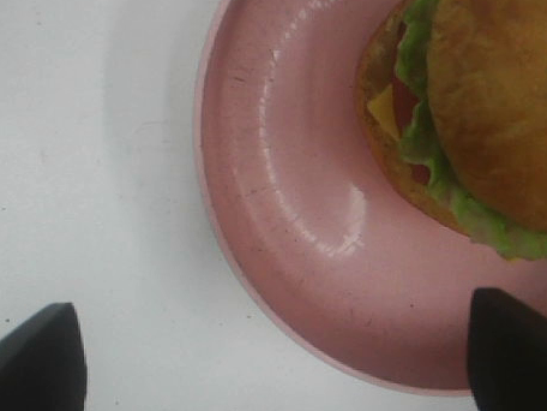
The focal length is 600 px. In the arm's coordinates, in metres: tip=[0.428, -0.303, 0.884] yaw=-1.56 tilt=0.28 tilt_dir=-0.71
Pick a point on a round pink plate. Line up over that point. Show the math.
Round pink plate: at (290, 216)
Where the gripper would land: (203, 212)
Gap right in the image: about 0.038 m
Gap up in the image: about -0.004 m
Image right, in the arm's axes = (cos(yaw), sin(yaw)) = (cos(-1.56), sin(-1.56)) = (0.011, -1.000)
Image up, in the arm's axes = (-sin(yaw), cos(yaw)) = (1.000, 0.011)
Move = gap right * image right + gap up * image up = 0.038 * (0.011, -1.000) + (-0.004) * (1.000, 0.011) = (-0.004, -0.038) m
New position = tip + move = (0.428, -0.303) + (-0.004, -0.038) = (0.424, -0.341) m
Distance to move = sqrt((-0.004)^2 + (-0.038)^2) = 0.038 m
Lined up before the move (within 0.02 m)? 0.038 >= 0.02, so no
